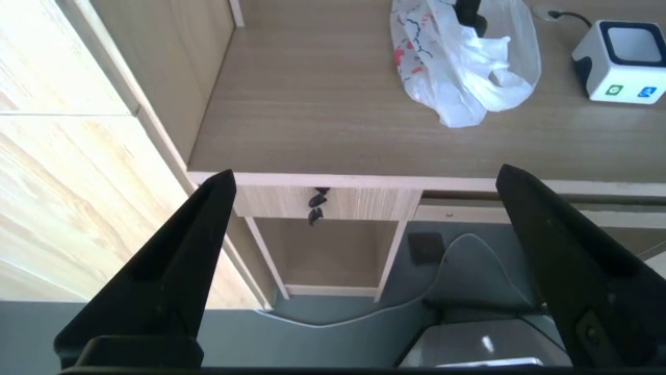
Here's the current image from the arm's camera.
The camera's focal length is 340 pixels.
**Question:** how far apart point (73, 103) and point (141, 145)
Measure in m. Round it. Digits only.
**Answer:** 0.07

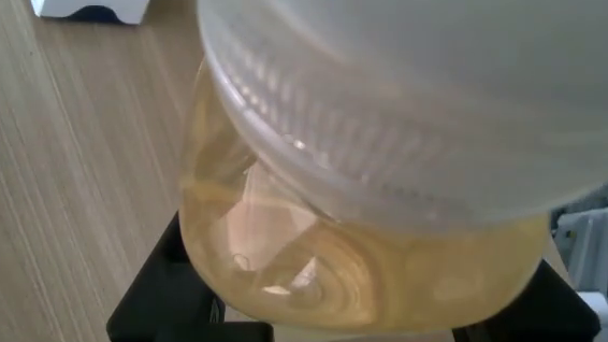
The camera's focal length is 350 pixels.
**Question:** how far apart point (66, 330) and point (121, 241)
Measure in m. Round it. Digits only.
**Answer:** 0.09

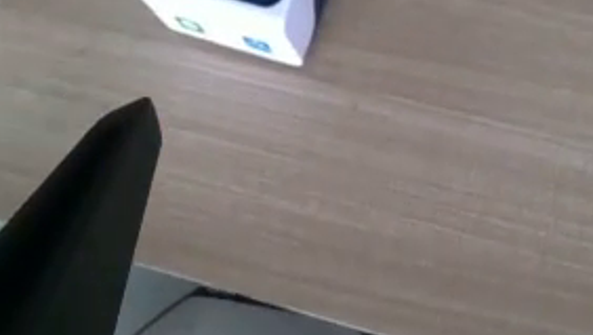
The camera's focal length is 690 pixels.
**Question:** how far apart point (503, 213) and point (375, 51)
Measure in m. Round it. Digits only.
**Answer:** 0.12

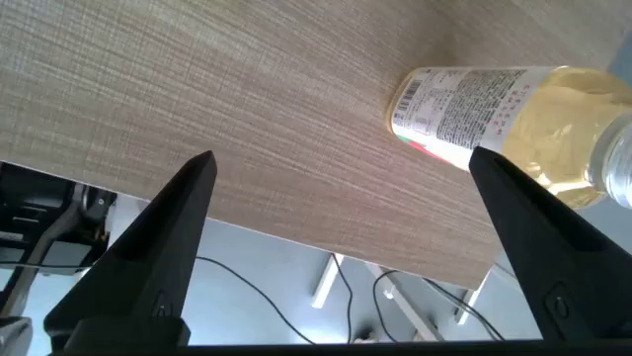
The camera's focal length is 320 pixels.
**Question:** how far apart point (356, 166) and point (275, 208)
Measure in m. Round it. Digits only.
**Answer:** 0.08

